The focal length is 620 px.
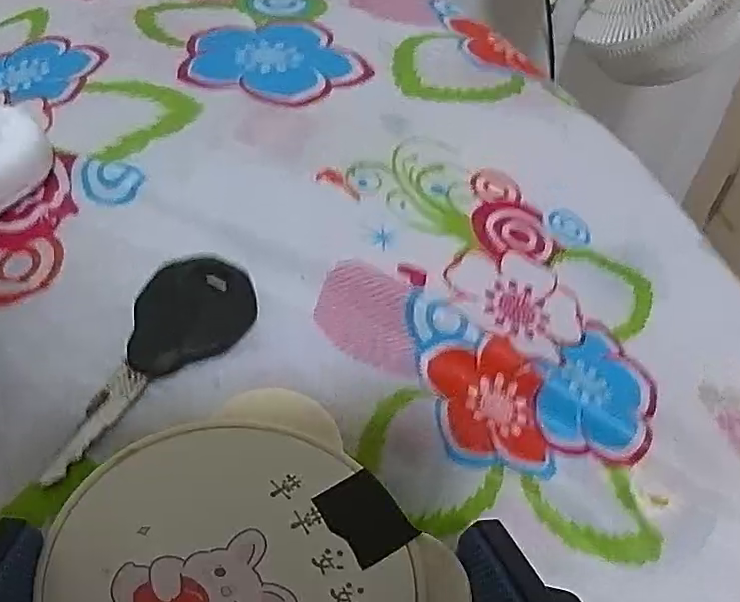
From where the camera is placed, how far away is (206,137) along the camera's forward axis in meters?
0.210

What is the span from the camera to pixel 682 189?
3.942 feet

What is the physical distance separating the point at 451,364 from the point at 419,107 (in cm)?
12.3

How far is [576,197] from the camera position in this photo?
0.213 m

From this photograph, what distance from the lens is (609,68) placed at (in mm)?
625

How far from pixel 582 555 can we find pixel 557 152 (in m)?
0.156

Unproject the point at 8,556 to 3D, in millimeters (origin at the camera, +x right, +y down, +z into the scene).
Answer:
(-60, 43, 85)

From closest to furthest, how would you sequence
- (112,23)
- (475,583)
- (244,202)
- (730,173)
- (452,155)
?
1. (475,583)
2. (244,202)
3. (452,155)
4. (112,23)
5. (730,173)

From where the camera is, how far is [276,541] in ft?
0.354

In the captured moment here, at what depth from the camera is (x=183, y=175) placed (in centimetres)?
19.5

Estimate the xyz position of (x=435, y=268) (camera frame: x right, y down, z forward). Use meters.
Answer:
(0.019, -0.009, 0.179)

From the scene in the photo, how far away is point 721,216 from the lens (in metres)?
1.122

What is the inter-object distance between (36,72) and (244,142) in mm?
121

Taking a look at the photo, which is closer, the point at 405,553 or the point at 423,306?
the point at 405,553

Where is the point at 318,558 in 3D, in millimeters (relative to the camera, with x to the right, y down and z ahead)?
(-8, 47, 107)

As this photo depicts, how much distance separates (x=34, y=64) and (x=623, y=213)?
26.1cm

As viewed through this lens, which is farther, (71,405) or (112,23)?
(112,23)

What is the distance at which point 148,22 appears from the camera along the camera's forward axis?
277mm

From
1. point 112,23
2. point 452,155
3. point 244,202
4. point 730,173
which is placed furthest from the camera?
point 730,173

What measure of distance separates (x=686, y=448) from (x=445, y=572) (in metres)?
0.084

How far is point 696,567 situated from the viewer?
0.417 feet

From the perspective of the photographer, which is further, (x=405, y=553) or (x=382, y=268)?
(x=382, y=268)

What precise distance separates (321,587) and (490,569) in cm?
3.1
